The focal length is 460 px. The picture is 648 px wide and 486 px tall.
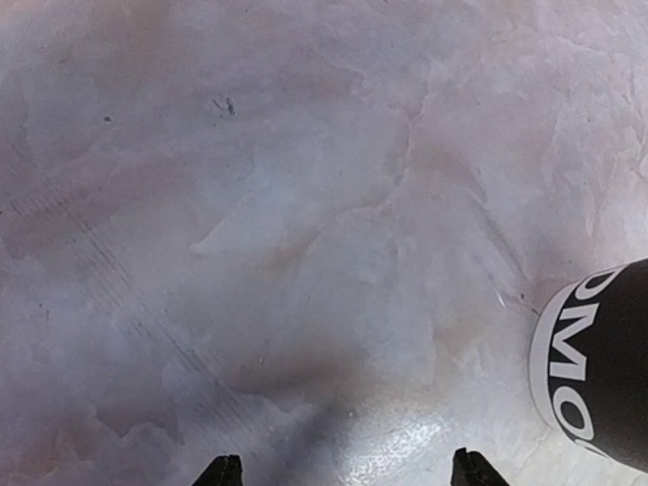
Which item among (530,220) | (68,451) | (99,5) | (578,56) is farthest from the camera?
(578,56)

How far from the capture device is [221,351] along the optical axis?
0.120 m

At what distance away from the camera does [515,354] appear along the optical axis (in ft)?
0.471

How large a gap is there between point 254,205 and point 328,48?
60 millimetres

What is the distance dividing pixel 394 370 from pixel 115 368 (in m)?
0.080

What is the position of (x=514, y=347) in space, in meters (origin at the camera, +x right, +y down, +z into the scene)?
(0.064, 0.035, 0.144)

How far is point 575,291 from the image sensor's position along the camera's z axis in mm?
136

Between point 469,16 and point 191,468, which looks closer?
point 191,468

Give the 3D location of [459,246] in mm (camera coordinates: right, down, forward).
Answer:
(44, 1, 144)

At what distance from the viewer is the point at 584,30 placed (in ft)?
0.607

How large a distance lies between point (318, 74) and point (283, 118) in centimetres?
2.0

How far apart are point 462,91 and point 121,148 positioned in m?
0.116

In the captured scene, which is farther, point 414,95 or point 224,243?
point 414,95

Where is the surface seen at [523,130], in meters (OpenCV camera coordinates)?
(0.076, -0.043, 0.160)

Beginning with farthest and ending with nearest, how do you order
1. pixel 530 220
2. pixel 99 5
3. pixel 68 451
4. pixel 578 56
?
pixel 578 56, pixel 530 220, pixel 99 5, pixel 68 451

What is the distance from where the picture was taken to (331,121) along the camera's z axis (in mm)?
139

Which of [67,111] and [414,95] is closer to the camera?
[67,111]

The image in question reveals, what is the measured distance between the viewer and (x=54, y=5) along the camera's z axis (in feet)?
0.398

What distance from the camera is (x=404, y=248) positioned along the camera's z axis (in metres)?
0.139

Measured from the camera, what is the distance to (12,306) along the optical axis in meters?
0.106

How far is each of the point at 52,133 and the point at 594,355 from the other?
0.167 metres

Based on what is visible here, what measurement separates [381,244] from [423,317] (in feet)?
0.085

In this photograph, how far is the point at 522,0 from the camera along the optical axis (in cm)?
17.5
